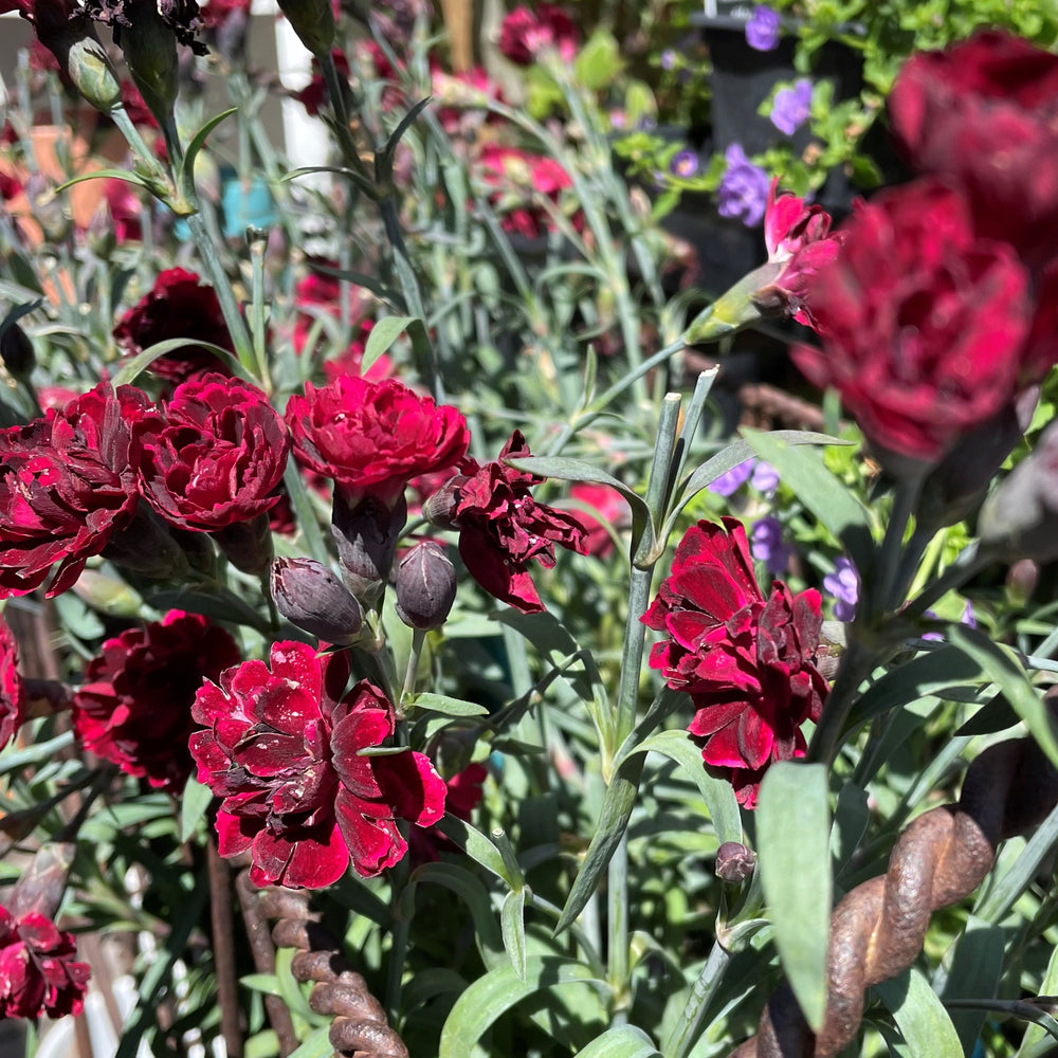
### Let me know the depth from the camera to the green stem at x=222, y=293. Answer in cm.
approx. 34.0 cm

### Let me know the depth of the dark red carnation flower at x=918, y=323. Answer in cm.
approx. 21.6 cm

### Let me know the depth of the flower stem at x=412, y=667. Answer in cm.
approx. 31.7 cm

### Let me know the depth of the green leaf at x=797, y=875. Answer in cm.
approx. 23.3 cm

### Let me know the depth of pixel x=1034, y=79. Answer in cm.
approx. 21.7 cm

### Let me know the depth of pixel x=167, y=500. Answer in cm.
approx. 29.4 cm

